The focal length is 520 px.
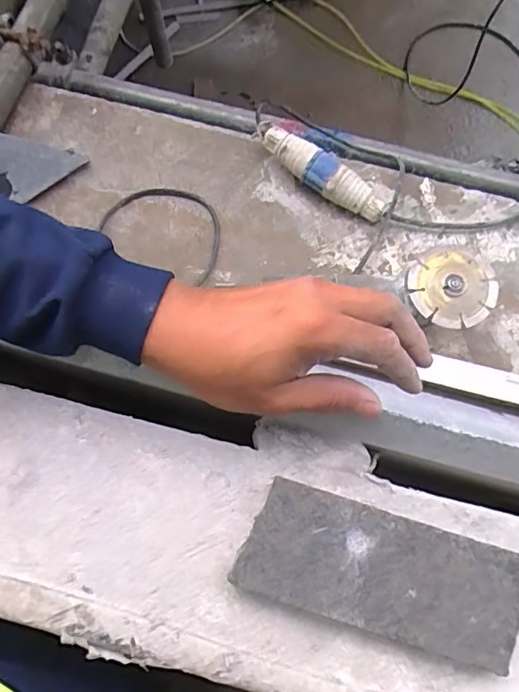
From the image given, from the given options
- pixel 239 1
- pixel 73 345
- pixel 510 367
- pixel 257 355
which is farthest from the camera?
pixel 239 1

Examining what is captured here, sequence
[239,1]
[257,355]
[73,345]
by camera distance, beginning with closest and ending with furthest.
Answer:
[257,355] → [73,345] → [239,1]

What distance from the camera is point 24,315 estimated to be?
26.0cm

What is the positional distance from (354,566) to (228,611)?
75 mm

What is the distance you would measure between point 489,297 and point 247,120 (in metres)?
0.54

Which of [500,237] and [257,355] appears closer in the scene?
[257,355]

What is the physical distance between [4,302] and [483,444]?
0.27 metres

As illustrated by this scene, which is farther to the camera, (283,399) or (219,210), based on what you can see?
(219,210)

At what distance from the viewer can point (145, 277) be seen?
28.1 cm

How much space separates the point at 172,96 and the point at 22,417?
815 millimetres

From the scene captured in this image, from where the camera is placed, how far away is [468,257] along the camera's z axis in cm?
66.1

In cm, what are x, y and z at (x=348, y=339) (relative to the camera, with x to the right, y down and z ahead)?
(4.4, -0.3, 25.5)

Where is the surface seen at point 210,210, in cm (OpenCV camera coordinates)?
(-7.3, -20.3, 77.4)

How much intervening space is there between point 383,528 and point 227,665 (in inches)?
4.46

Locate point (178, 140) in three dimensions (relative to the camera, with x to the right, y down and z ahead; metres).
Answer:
(-0.123, -0.311, 0.785)

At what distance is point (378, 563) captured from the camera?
0.914ft

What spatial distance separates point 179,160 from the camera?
786 millimetres

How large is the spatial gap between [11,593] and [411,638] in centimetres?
21.9

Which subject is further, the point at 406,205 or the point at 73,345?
the point at 406,205

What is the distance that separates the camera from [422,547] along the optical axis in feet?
0.92

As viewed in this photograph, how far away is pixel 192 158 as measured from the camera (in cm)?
78.6

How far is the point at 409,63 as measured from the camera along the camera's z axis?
194.2cm

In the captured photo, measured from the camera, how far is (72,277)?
10.11 inches
